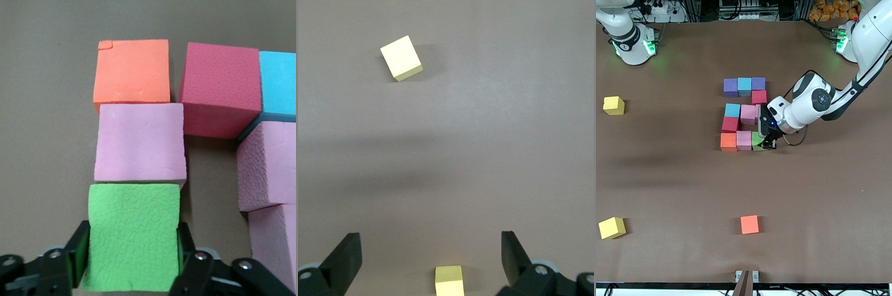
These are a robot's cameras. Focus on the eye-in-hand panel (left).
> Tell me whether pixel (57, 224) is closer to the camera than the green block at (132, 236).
no
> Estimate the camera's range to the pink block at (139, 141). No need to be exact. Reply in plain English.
The range from the camera to the pink block at (139, 141) is 0.17 meters.
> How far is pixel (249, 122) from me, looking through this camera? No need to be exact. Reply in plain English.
Pixel (249, 122) has a depth from the camera of 0.20 meters.
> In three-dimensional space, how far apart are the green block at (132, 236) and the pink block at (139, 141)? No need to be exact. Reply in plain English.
A straight line from the green block at (132, 236) to the pink block at (139, 141) would be 0.06 meters long.
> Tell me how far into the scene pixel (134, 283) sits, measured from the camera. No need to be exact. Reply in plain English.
As far as I can tell, pixel (134, 283) is 0.14 meters from the camera.
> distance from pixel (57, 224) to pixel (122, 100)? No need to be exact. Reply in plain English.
Between pixel (57, 224) and pixel (122, 100), the distance is 0.12 meters.
